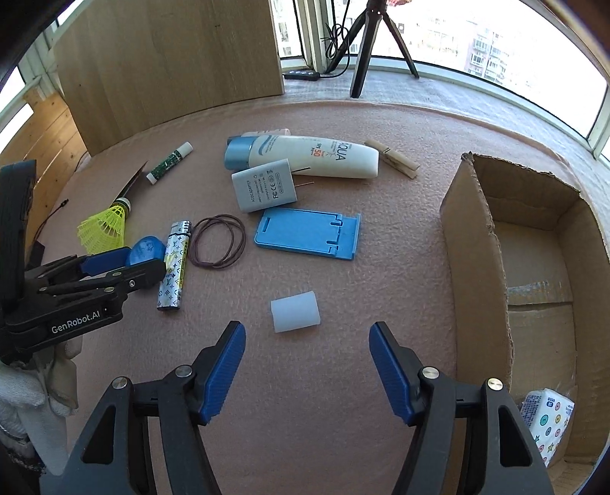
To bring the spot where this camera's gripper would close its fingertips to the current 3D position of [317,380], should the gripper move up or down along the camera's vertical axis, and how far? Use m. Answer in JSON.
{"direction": "down", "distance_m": 0.036}

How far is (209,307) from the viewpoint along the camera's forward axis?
164mm

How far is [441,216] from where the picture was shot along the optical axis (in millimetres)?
166

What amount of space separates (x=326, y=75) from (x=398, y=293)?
1.357 ft

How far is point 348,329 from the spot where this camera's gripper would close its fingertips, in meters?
0.03

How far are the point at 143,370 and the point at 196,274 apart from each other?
0.10 m

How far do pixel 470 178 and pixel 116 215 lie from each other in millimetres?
315

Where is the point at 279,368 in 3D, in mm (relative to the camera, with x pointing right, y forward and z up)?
(-17, 140, -67)

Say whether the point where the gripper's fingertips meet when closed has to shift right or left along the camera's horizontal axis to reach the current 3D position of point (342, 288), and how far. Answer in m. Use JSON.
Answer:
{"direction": "right", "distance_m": 0.024}

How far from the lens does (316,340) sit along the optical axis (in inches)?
5.73

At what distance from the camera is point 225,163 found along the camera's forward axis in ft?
0.68

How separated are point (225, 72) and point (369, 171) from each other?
30.9 cm

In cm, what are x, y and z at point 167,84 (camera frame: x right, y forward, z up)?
(-25.0, 27.2, 32.4)

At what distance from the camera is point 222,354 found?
3.37 inches

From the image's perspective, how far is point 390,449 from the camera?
10.7 centimetres

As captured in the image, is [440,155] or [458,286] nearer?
[458,286]

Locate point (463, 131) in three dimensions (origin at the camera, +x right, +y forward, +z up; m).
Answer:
(0.210, 0.224, 0.177)

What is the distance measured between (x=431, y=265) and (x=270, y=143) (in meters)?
0.17

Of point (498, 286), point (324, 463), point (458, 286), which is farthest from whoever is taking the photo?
point (458, 286)

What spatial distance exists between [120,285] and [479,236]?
221mm

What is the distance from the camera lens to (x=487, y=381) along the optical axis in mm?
62

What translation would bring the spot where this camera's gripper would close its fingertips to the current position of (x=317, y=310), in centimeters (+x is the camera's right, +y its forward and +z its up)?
(0.6, 1.4, 0.8)

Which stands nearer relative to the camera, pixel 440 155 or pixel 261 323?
pixel 261 323

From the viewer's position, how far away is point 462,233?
12.7 cm

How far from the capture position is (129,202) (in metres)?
0.22

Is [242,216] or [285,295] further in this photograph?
[242,216]

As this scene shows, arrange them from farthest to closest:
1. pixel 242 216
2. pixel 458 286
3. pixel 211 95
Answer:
pixel 211 95 > pixel 242 216 > pixel 458 286
